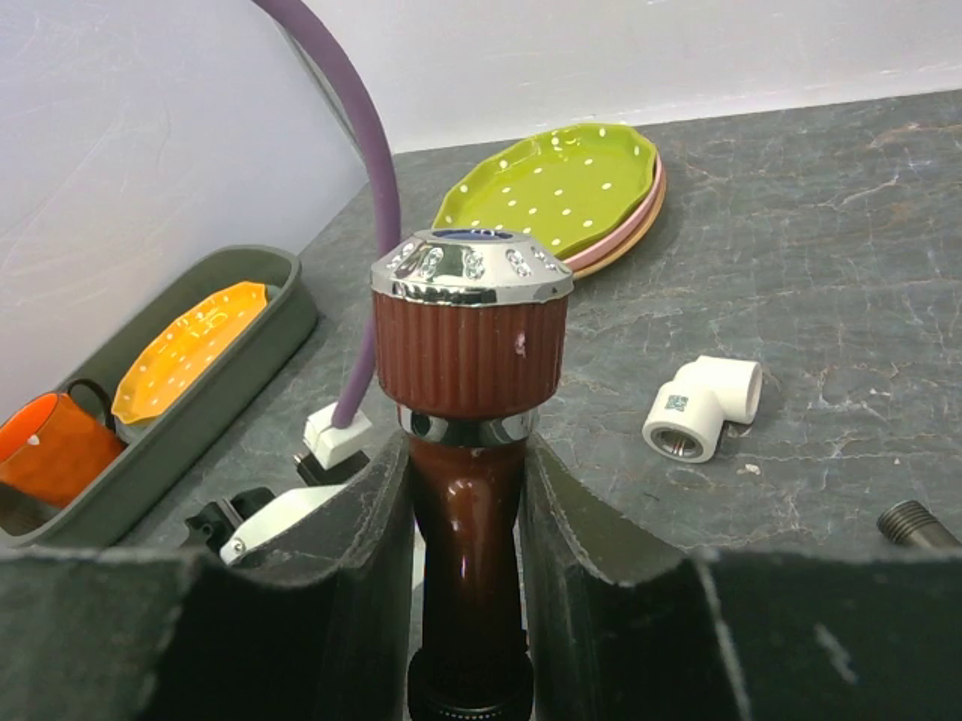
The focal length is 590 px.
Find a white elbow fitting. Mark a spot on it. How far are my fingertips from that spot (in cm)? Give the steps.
Where the fingertips would meet: pixel (470, 444), depth: about 14.9 cm
White elbow fitting: pixel (713, 391), depth: about 30.6 cm
Ahead = object depth - fingertip depth = 30.6 - 14.9 = 15.7 cm
Right of the fingertips: about 12.5 cm
Down from the fingertips: about -0.5 cm
Distance = sqrt(ahead^2 + right^2 + down^2) = sqrt(15.7^2 + 12.5^2 + (-0.5)^2) = 20.1 cm
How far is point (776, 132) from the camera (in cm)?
48.5
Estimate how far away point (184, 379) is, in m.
0.594
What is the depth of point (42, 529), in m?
0.450
